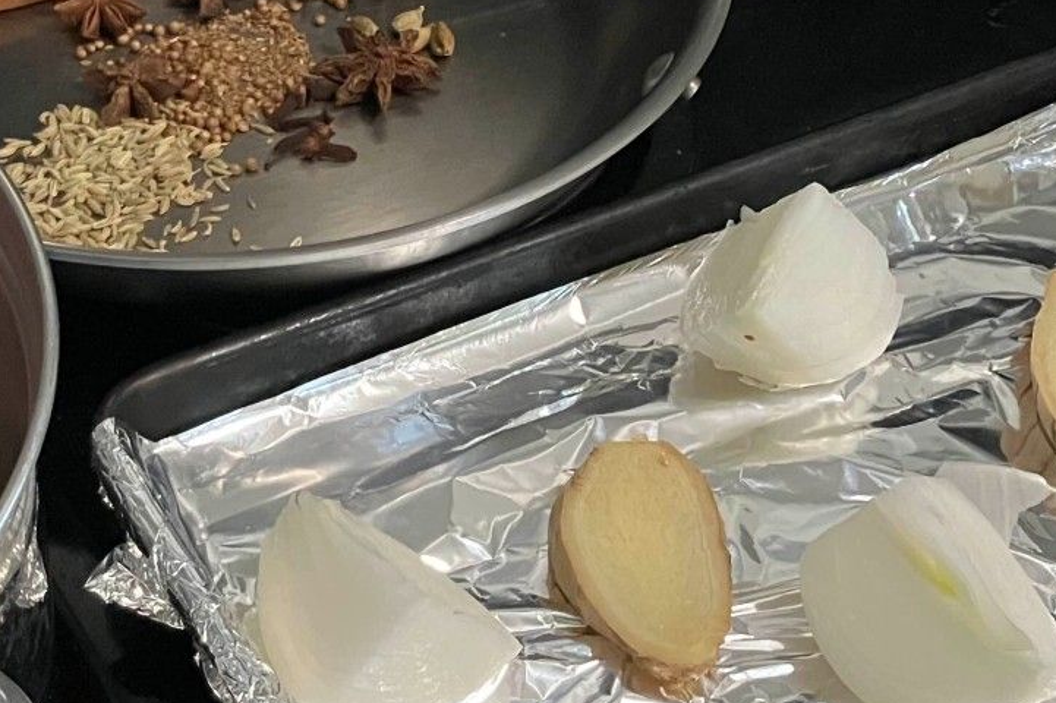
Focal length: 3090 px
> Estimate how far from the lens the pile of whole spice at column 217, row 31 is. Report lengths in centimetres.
78.4 centimetres from the camera.
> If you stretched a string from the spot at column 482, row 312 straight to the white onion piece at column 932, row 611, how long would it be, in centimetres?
Approximately 12.8 centimetres.
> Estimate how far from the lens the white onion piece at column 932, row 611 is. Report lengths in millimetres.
Roughly 629 millimetres from the viewpoint.
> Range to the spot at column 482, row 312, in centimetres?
Close to 69.1 centimetres.
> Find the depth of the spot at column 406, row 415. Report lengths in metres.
Around 0.679 metres.
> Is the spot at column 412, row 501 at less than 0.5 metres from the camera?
No.
